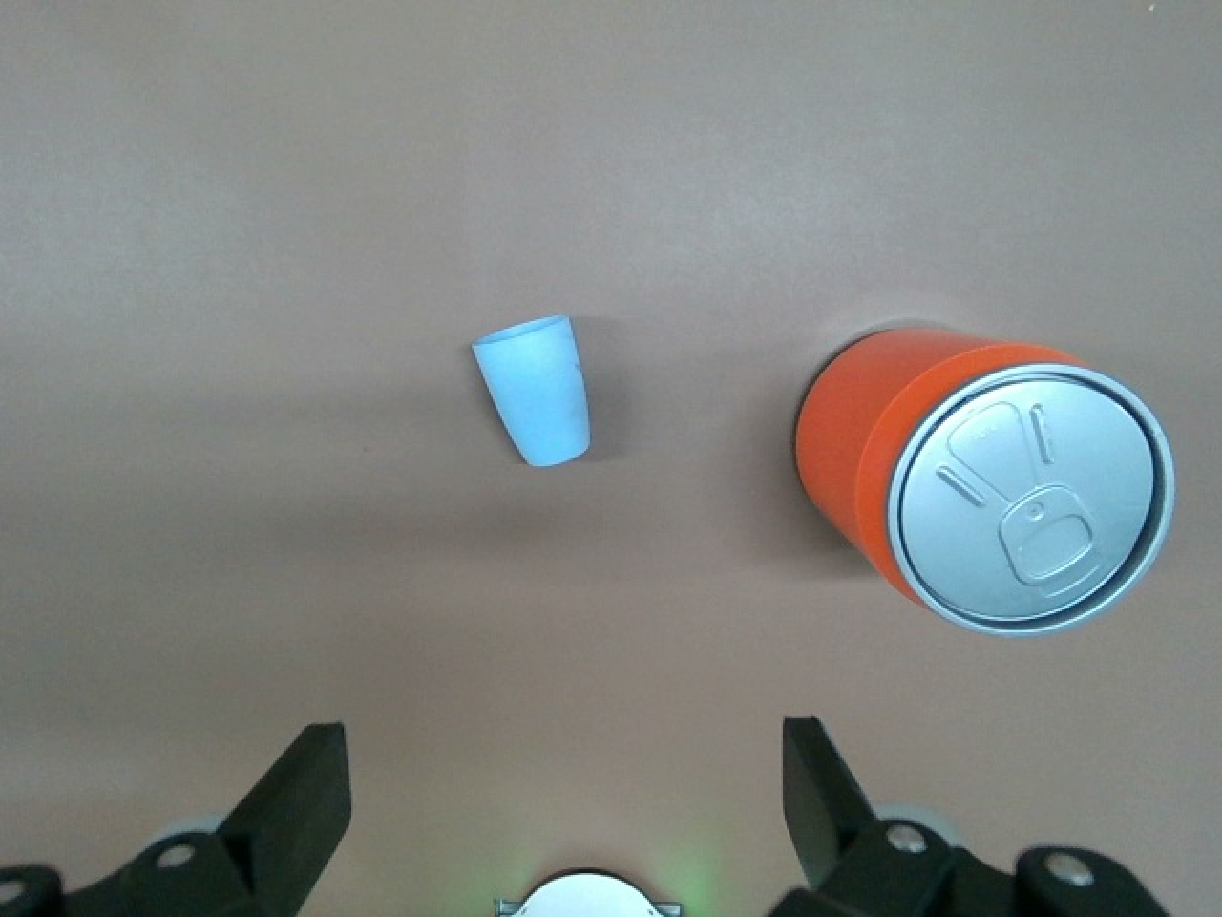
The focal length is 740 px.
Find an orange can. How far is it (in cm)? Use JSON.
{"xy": [995, 472], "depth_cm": 41.8}
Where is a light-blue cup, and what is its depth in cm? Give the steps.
Pixel: (527, 362)
Endpoints: (498, 407), (583, 379)
Apparent span = √((583 - 498)² + (407 - 379)²) = 89 px
Physical span ≈ 6.8 cm
Depth = focal length · physical span / apparent span = 740 · 6.8 / 89 = 56.5 cm
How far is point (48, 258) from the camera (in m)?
0.601
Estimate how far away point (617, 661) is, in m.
0.676
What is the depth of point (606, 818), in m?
0.716
